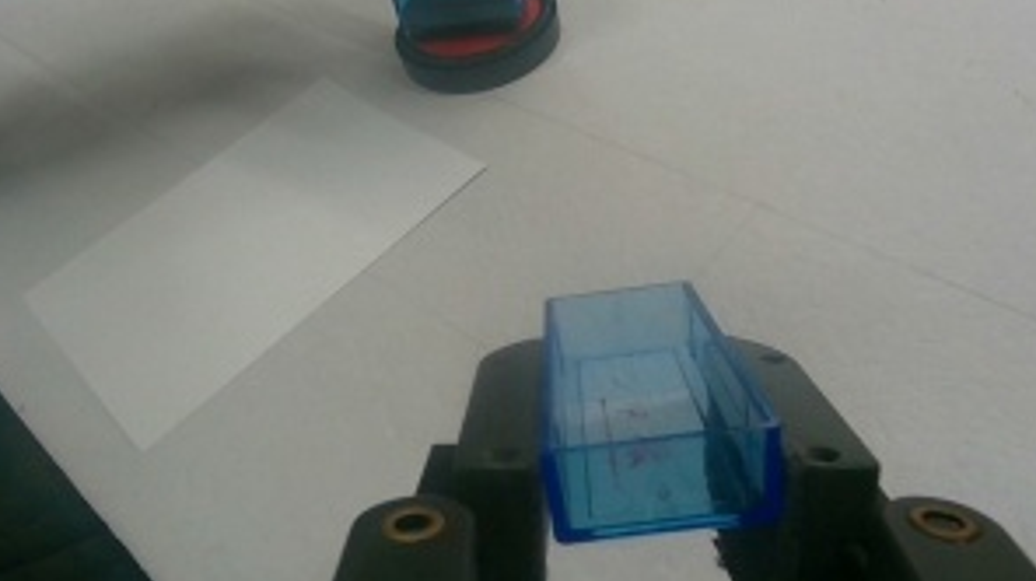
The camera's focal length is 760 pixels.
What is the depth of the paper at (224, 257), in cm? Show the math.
Real size ~ 14.4 cm
Opposite edges: (86, 372), (390, 119)
Size in the image = sqrt((390 - 86)**2 + (372 - 119)**2) = 396 px
Distance from the camera = focal length * real size / size in the image = 760 * 14.4 / 396 = 27.6 cm
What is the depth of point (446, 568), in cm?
6.5
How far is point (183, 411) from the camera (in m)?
0.237
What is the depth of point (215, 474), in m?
0.221
